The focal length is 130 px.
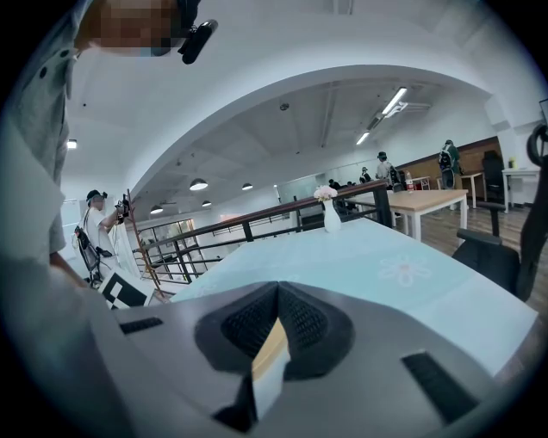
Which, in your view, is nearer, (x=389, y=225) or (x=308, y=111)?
(x=389, y=225)

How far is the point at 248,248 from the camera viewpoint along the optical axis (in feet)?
3.107

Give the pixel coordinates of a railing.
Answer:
[255,224]

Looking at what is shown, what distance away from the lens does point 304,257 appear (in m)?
0.551

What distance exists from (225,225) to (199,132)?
46.81 inches

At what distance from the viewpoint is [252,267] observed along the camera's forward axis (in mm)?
596

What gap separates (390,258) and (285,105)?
287.8 cm

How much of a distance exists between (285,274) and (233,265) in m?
0.353

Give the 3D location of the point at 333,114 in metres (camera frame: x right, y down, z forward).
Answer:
(1.893, -3.340, 3.265)

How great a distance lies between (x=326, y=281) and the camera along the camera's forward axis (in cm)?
34.7

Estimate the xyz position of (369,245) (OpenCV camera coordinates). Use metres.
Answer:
(0.389, 0.110, 0.456)

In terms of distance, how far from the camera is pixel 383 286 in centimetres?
23.8

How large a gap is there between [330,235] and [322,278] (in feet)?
1.346

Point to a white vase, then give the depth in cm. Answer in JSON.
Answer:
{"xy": [331, 213], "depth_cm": 74.7}

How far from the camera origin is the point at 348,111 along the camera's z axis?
3088mm

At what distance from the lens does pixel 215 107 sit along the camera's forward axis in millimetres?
1077

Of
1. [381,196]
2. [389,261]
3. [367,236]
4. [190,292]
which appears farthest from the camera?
[381,196]

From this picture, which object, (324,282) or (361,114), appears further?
(361,114)

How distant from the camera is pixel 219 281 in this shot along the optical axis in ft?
1.702
